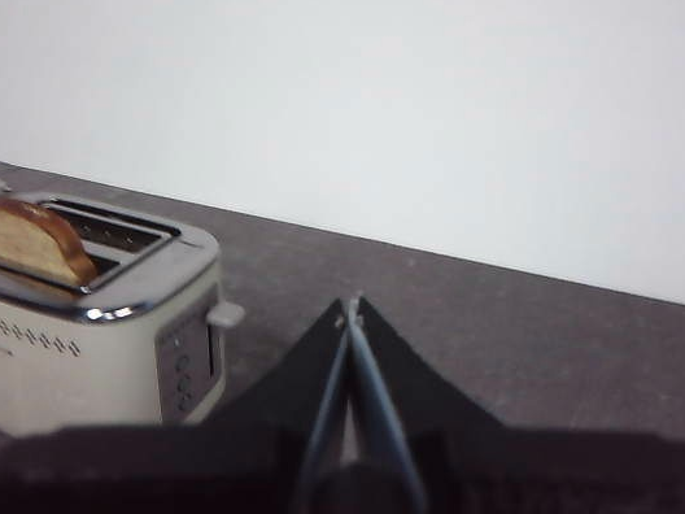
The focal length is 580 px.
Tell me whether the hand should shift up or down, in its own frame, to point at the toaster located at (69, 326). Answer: down
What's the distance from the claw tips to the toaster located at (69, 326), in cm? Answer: 36.7
